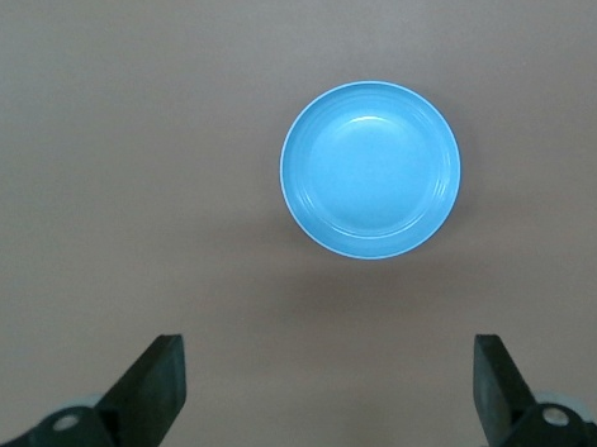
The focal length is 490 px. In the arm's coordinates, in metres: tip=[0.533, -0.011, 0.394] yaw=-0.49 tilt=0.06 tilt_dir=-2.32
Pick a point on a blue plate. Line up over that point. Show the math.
Blue plate: pixel (370, 153)
Going straight down, the gripper lands at: (357, 164)
Error right in the image: about 0.015 m
Error up in the image: about 0.012 m
Image right, in the arm's axes = (cos(yaw), sin(yaw)) = (cos(-0.49), sin(-0.49)) = (0.882, -0.471)
Image up, in the arm's axes = (-sin(yaw), cos(yaw)) = (0.471, 0.882)
Move = error right * image right + error up * image up = 0.015 * (0.882, -0.471) + 0.012 * (0.471, 0.882) = (0.019, 0.004) m
Target = tip + move = (0.533, -0.011) + (0.019, 0.004) = (0.552, -0.007) m
Distance to move = sqrt(0.019^2 + 0.004^2) = 0.019 m
Lined up before moving (within 0.02 m)? 0.019 < 0.02, so yes
